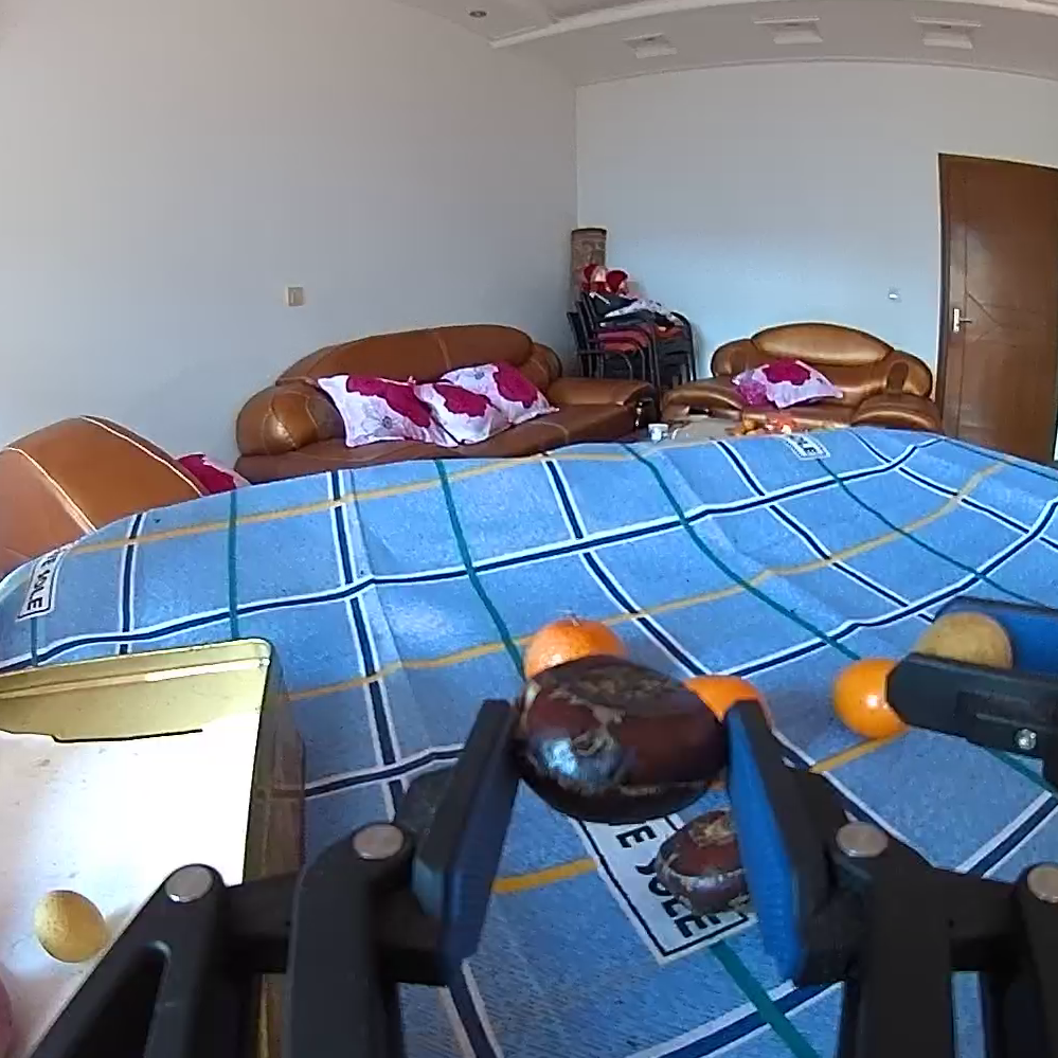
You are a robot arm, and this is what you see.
1. Which piece, right or left, would the dark brown wrinkled round fruit near (616, 746) land in if the picture were sliced top to bottom at a point between the dark brown wrinkled round fruit near (616, 746) and the orange near (858, 693)?
left
2. If the orange near (858, 693) stays put and the dark brown wrinkled round fruit near (616, 746) is nudged sideways toward it, is the dark brown wrinkled round fruit near (616, 746) nudged right or left?
right
3. If a robot cleared objects in order of distance from the camera, nearest first, would the dark brown wrinkled round fruit near (616, 746) be cleared before the orange near (858, 693)?
yes
